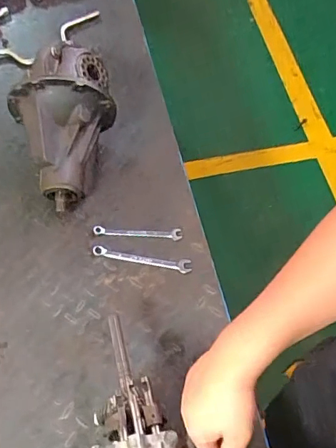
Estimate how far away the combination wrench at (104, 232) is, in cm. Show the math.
Opposite edges: (92, 231), (182, 234)
Real span across the line of sight ≈ 16.2 cm
Span in pixels = √((182 − 92)² + (234 − 231)²) = 90 px
Focal length ≈ 450 px
Distance from the camera = focal length × real span / span in pixels = 450 × 16.2 / 90 = 81.0 cm
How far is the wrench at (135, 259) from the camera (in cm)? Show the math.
Opposite edges: (91, 251), (191, 267)
Real span across the line of sight ≈ 17.6 cm
Span in pixels = √((191 − 91)² + (267 − 251)²) = 101 px
Distance from the camera = focal length × real span / span in pixels = 450 × 17.6 / 101 = 78.4 cm
